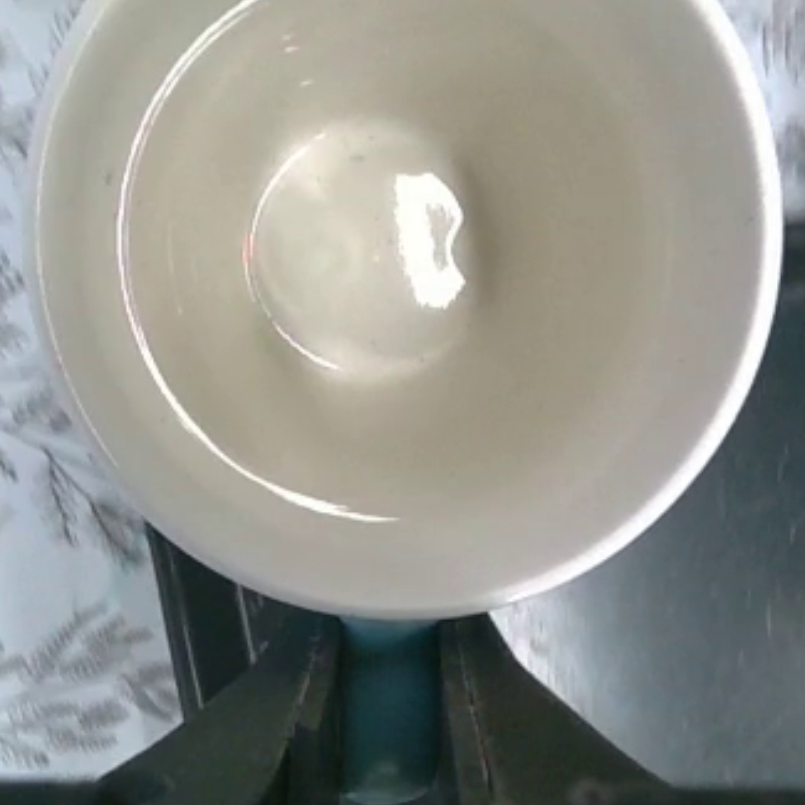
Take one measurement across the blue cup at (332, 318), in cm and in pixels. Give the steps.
True size ≈ 8.3 cm
Endpoints: (117, 482), (727, 20)
Size in pixels = √((727 − 117)² + (482 − 20)²) = 765 px
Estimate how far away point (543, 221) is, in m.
0.13
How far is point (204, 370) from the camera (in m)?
0.12
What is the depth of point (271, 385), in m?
0.13
